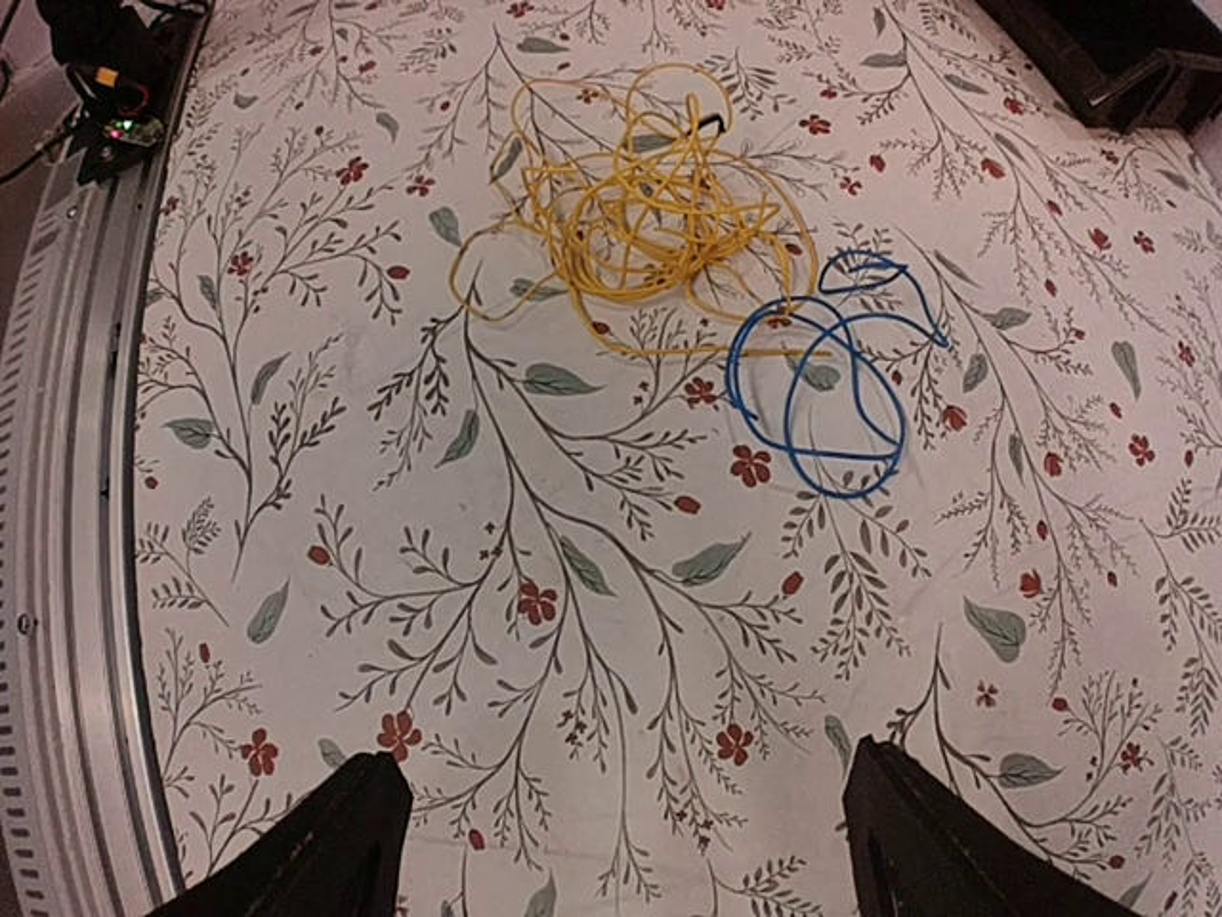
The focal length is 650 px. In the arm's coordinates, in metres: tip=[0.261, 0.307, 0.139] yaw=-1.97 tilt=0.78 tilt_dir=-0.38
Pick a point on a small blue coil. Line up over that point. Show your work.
Small blue coil: at (854, 262)
Going straight down, the gripper lands at: (630, 727)
Offset right in the picture ≈ 0.109 m
Offset up in the picture ≈ 0.191 m
Picture right, in the arm's axes = (cos(yaw), sin(yaw)) = (cos(-1.97), sin(-1.97)) = (-0.389, -0.921)
Picture up, in the arm's axes = (-sin(yaw), cos(yaw)) = (0.921, -0.389)
Move = offset right × picture right + offset up × picture up = 0.109 × (-0.389, -0.921) + 0.191 × (0.921, -0.389) = (0.134, -0.175) m
New position = tip + move = (0.261, 0.307) + (0.134, -0.175) = (0.395, 0.132) m
Distance to move = √(0.134² + (-0.175)²) = 0.220 m
Lined up before the move (within 0.02 m)? 0.220 ≥ 0.02, so no
